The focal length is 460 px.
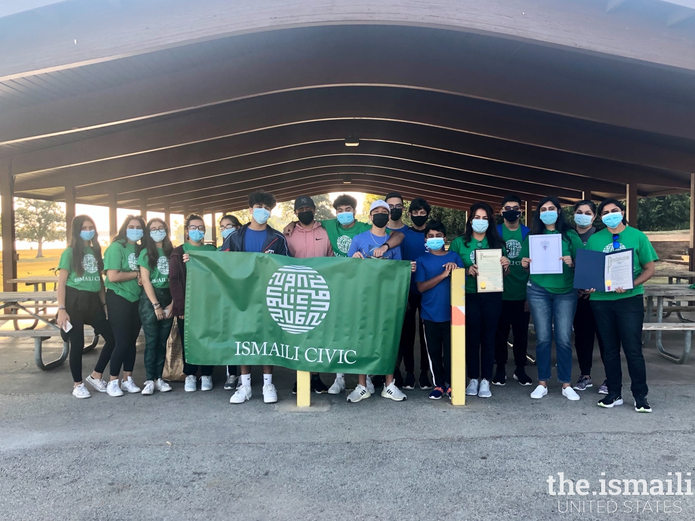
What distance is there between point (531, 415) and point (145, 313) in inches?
150

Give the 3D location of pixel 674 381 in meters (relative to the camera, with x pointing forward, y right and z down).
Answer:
(5.07, 3.64, 1.34)

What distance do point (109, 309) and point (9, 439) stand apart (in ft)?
4.44

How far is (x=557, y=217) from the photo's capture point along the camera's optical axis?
4.54 m

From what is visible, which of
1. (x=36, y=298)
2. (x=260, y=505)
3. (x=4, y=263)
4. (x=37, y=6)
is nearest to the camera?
(x=260, y=505)

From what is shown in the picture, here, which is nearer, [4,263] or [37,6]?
[37,6]

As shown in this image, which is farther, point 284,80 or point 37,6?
point 284,80

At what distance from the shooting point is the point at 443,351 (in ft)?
15.1

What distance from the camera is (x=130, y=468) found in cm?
319

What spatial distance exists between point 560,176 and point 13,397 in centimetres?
1320

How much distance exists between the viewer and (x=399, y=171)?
15.7m

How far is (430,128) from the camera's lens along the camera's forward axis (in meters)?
10.0

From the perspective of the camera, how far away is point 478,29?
4.50 m

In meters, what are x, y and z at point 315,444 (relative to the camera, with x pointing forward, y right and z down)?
(3.50, -0.24, 1.40)

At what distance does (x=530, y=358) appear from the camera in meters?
6.21

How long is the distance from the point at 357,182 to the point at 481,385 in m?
14.9

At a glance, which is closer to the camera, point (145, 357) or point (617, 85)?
point (145, 357)

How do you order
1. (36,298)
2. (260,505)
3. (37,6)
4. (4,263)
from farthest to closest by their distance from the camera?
(4,263), (36,298), (37,6), (260,505)

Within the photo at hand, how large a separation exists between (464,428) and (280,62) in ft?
16.5

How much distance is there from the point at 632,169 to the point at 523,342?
29.9 ft

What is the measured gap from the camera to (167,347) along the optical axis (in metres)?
5.06

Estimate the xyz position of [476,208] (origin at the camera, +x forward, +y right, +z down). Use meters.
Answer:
(4.46, 1.26, -0.51)

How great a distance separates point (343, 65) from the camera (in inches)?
247
